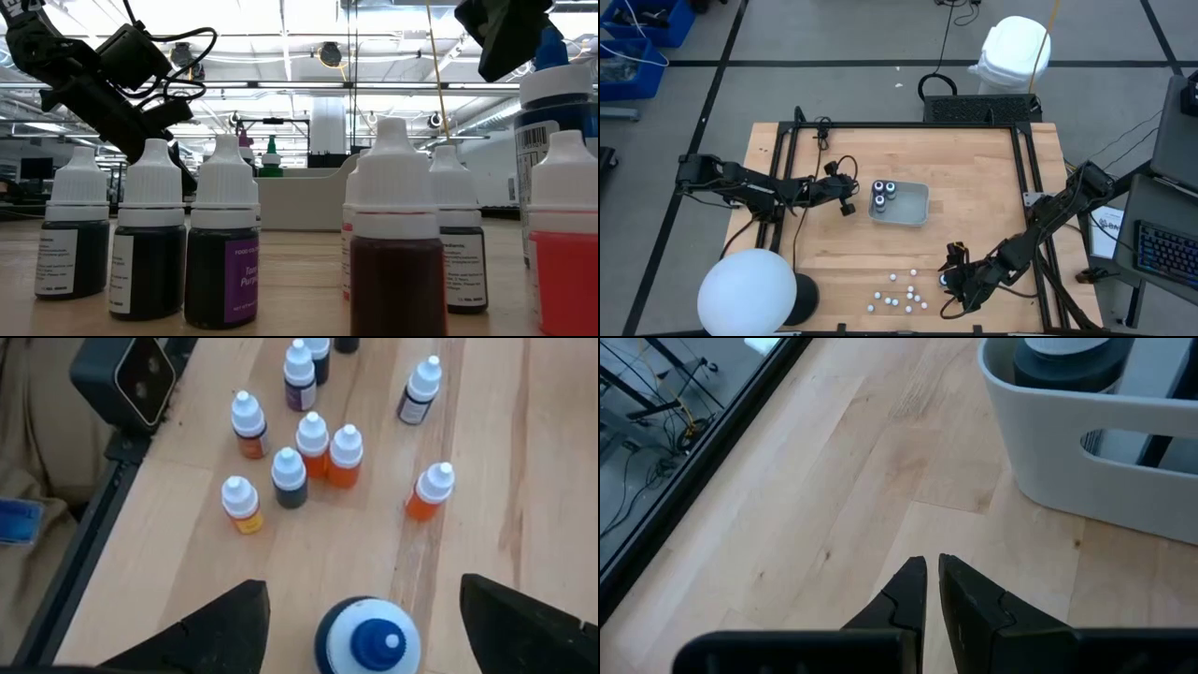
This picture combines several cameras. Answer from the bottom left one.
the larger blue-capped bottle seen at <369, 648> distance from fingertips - 1.6 centimeters
